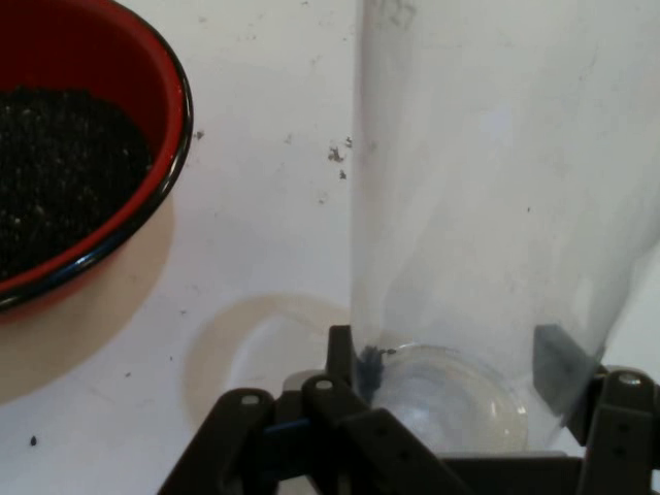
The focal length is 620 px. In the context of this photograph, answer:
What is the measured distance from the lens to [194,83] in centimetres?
30.6

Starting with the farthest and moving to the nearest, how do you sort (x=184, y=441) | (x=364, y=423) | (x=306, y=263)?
(x=306, y=263)
(x=184, y=441)
(x=364, y=423)

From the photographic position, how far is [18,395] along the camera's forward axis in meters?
0.21

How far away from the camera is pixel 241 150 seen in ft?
0.93

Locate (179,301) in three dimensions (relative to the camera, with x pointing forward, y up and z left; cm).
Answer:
(23.6, -2.0, 5.6)

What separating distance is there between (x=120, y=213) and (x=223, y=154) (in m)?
0.10

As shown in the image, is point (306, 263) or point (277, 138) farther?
point (277, 138)

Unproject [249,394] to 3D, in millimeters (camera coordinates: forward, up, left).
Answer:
(137, -32, 18)

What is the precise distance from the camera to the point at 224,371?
22.1cm

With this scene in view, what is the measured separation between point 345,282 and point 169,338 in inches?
2.78

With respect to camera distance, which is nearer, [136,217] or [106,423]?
[136,217]

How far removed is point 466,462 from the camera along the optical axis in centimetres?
11.1

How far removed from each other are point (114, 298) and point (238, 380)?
57 mm

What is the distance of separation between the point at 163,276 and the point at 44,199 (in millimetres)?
54

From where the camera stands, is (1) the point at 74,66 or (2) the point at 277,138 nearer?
(1) the point at 74,66

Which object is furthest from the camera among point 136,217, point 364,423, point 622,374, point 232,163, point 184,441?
point 232,163

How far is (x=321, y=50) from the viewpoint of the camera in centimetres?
32.9

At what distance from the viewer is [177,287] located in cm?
23.9

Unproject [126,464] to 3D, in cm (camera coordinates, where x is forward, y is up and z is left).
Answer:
(20.1, -6.9, 6.5)

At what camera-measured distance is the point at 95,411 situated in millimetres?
209

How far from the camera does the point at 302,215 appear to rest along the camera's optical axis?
10.44 inches

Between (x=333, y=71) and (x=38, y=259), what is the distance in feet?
0.60
